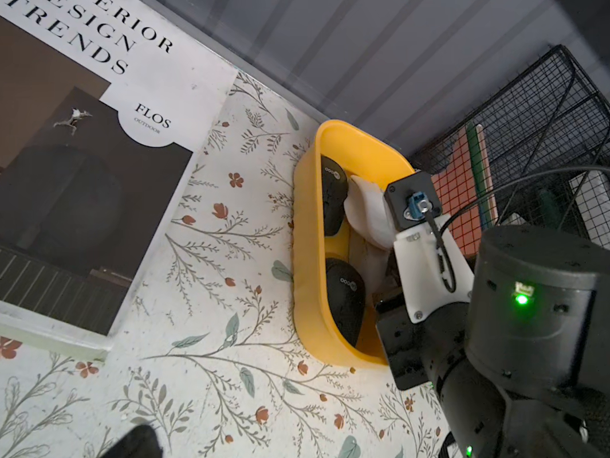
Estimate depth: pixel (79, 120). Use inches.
11.1 in, roughly.
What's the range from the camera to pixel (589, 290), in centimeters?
About 14.8 cm from the camera.
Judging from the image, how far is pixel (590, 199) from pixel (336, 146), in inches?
Somewhere around 15.3 in.
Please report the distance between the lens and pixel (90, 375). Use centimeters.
Roughly 26.3 cm from the viewpoint.
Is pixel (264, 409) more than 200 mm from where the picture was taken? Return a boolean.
True
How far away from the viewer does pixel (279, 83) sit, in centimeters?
Pixel (279, 83) sits about 52.4 cm away.
